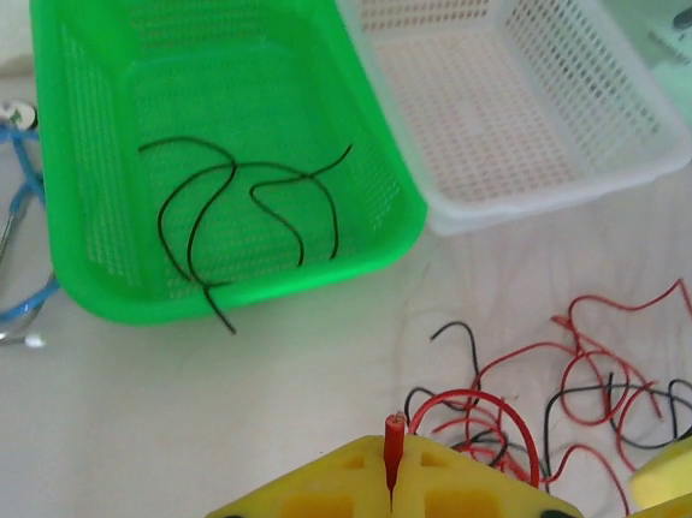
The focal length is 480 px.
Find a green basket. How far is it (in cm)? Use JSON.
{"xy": [260, 78], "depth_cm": 51.4}
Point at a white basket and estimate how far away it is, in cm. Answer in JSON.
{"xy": [525, 111], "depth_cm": 54.1}
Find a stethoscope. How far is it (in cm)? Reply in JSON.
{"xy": [25, 120], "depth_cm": 45.7}
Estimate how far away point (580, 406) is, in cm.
41.2
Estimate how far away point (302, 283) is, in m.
0.325
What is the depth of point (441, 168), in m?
0.492
